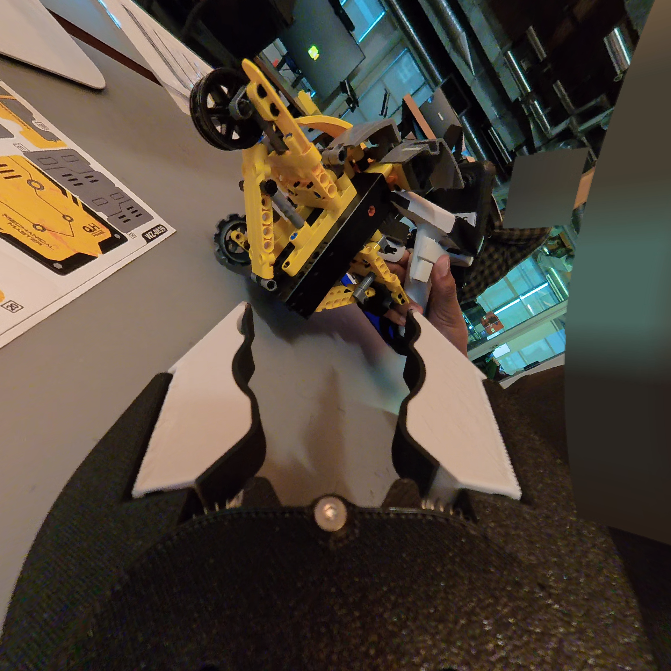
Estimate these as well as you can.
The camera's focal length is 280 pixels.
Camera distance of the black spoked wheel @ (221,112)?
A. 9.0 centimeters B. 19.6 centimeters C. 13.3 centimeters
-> C
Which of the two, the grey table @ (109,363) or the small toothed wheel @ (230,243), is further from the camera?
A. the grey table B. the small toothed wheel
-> B
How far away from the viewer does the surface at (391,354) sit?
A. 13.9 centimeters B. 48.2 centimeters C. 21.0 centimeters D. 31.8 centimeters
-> B
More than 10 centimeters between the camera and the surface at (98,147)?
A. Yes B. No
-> A
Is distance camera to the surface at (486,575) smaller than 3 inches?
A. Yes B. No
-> A
